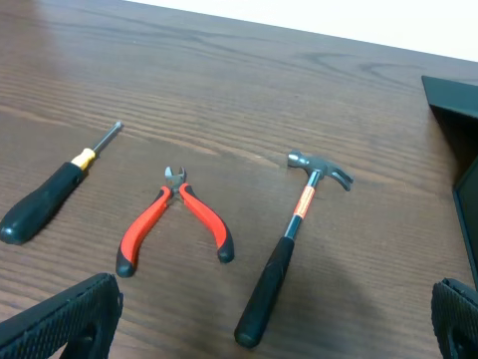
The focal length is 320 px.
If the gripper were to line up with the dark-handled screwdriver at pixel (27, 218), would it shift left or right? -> left
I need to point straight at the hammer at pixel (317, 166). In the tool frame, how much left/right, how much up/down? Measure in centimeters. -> 3.8 cm to the right, then 5.3 cm down
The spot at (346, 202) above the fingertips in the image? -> yep
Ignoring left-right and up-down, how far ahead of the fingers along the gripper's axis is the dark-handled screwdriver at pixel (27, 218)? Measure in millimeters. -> 127 mm
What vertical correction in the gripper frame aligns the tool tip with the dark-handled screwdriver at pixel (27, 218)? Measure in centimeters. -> 5.6 cm down
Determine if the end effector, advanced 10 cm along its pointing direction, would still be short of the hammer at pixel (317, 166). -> yep
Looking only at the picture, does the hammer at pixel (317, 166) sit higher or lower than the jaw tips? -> higher
